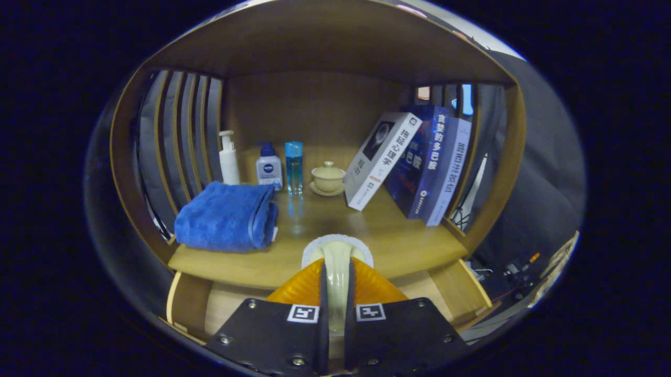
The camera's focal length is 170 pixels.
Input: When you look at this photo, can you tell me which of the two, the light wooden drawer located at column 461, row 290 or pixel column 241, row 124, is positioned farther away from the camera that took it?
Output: pixel column 241, row 124
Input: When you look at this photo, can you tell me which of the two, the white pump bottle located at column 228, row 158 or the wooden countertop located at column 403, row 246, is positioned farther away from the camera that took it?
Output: white pump bottle
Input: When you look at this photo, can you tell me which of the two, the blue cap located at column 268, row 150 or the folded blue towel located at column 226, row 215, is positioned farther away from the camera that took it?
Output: blue cap
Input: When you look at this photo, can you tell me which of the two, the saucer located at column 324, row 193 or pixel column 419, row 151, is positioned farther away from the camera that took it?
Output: saucer located at column 324, row 193
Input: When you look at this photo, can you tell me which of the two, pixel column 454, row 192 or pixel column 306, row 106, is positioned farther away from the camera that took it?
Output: pixel column 306, row 106
